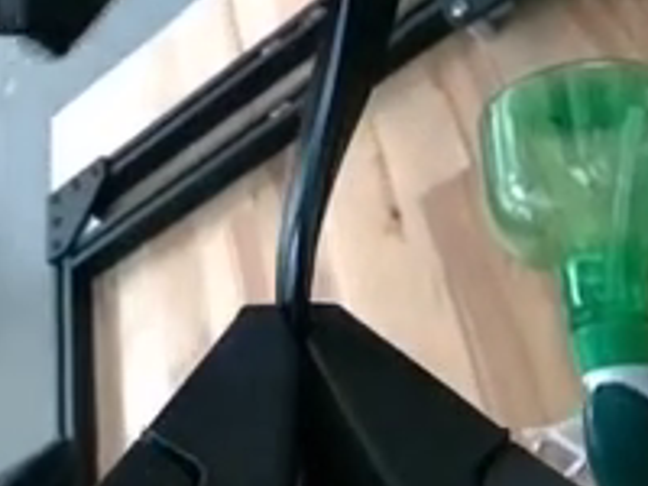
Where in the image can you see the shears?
(302, 260)

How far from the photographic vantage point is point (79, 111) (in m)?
0.79

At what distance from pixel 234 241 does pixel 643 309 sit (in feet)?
0.93

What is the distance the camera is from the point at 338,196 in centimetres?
58.7

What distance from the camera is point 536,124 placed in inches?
16.61

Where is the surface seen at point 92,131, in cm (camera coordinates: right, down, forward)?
(-17.1, -8.2, 75.7)

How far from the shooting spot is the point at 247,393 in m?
0.08

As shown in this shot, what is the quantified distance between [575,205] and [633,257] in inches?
1.12

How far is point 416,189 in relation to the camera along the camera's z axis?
553 mm

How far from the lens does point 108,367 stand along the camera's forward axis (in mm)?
652

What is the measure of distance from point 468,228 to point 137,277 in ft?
0.80

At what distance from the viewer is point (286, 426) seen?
0.08 metres

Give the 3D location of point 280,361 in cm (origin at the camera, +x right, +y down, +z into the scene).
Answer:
(-0.4, 1.0, 9.1)

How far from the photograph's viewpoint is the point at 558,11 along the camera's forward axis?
542mm

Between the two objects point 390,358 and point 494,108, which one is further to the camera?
point 494,108

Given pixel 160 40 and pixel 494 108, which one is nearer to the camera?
pixel 494 108

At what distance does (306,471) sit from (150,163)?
61.0cm

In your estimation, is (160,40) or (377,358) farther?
(160,40)
